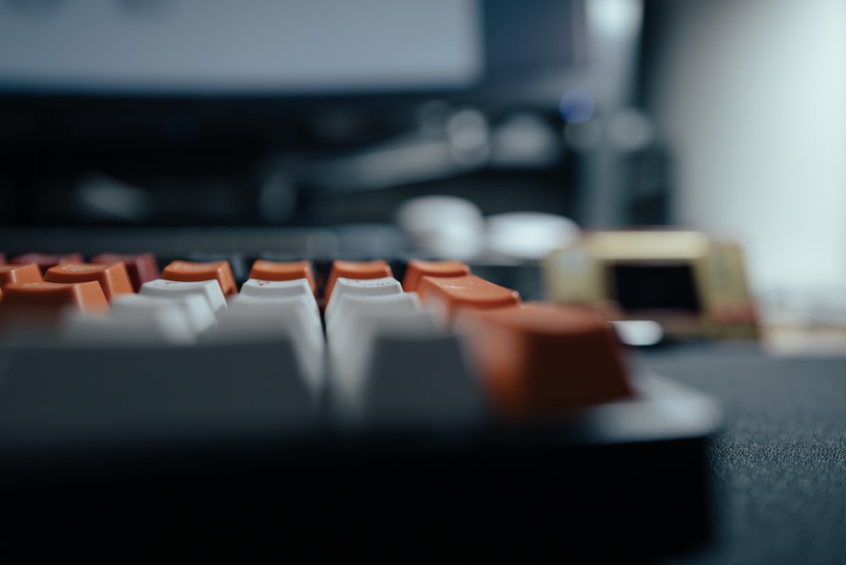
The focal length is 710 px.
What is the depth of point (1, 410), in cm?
7.3
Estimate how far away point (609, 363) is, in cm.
8.3
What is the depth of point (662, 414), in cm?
7.8
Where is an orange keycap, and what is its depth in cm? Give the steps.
Position in the image: (544, 357)
Opposite edges: (456, 325), (625, 376)
Apparent span = √((625 - 456)² + (376 - 325)²) = 177 px
True span ≈ 2.0 cm
Distance = focal length · true span / apparent span = 710 · 2.0 / 177 = 8.0 cm
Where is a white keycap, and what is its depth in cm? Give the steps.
Position in the image: (398, 368)
Opposite edges: (327, 329), (483, 413)
Apparent span = √((483 - 327)² + (413 - 329)²) = 177 px
True span ≈ 2.0 cm
Distance = focal length · true span / apparent span = 710 · 2.0 / 177 = 8.0 cm
